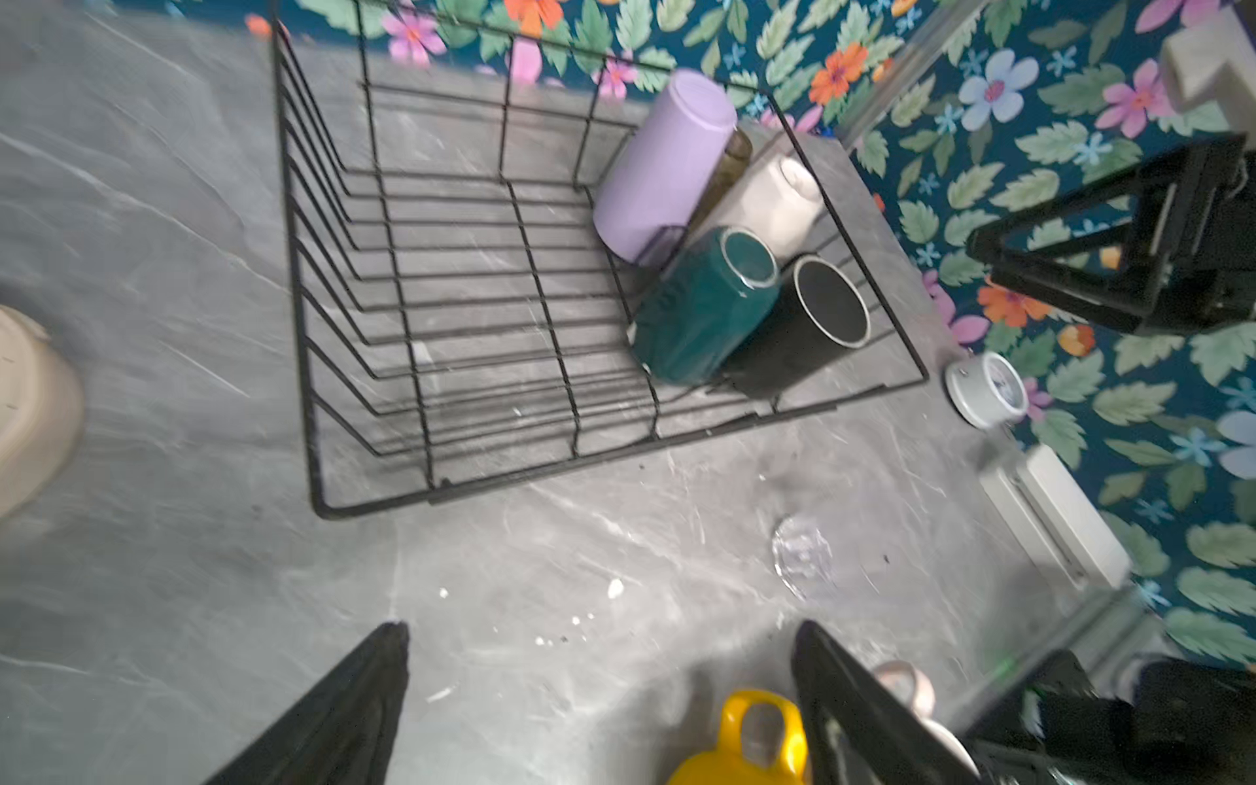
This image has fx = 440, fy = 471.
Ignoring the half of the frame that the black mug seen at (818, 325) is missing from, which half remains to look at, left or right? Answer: right
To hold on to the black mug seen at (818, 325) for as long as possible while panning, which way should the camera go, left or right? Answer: right
